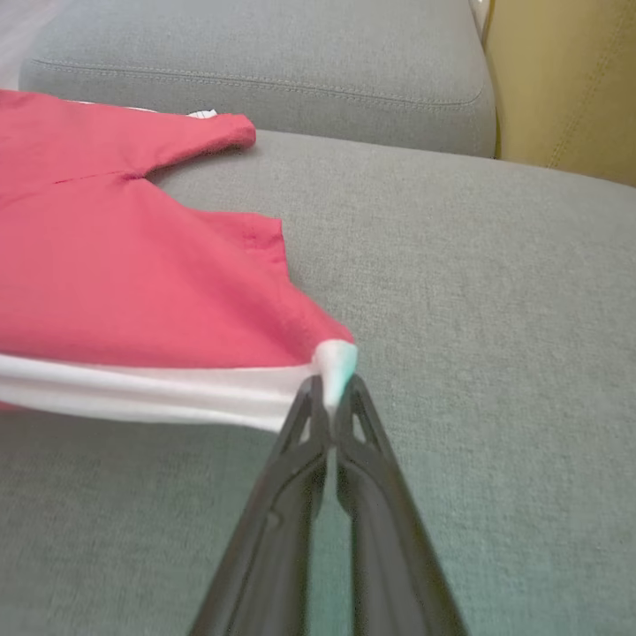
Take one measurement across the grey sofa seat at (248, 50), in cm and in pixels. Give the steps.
Real span ≈ 50.7 cm
Endpoints: (47, 26), (490, 80)
Span in pixels = √((490 − 47)² + (80 − 26)²) = 446 px
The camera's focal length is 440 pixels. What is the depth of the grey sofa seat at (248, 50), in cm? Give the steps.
Depth = focal length × real span ÷ span in pixels = 440 × 50.7 ÷ 446 = 50.0 cm
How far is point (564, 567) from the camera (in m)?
0.15
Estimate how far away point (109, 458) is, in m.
0.16
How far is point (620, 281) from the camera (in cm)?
25.1
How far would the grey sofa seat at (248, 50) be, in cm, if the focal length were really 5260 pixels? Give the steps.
Depth = focal length × real span ÷ span in pixels = 5260 × 50.7 ÷ 446 = 597.9 cm
